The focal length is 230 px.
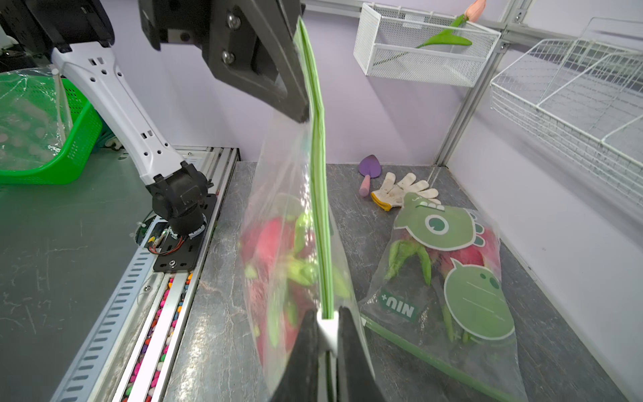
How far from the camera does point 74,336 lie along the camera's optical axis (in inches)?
13.40

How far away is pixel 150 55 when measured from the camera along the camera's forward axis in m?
0.558

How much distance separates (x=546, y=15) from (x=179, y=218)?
903mm

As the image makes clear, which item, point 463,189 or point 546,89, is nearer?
point 546,89

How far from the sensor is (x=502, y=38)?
1.945ft

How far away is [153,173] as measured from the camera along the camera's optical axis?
36.8 cm

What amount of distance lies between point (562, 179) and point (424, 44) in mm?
411

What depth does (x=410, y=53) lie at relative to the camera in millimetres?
472

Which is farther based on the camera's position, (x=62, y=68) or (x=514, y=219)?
(x=514, y=219)

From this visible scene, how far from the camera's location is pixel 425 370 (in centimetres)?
35.8

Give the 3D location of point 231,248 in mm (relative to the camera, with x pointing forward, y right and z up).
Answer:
(476, -194, -104)

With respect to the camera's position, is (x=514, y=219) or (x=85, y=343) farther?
(x=514, y=219)

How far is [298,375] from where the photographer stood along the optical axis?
6.1cm

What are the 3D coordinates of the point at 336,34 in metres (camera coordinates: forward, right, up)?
(0.561, 0.034, 0.375)

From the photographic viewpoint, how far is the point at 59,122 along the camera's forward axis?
0.531 metres

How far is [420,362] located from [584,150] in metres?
0.389

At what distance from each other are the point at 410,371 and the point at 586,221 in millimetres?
436
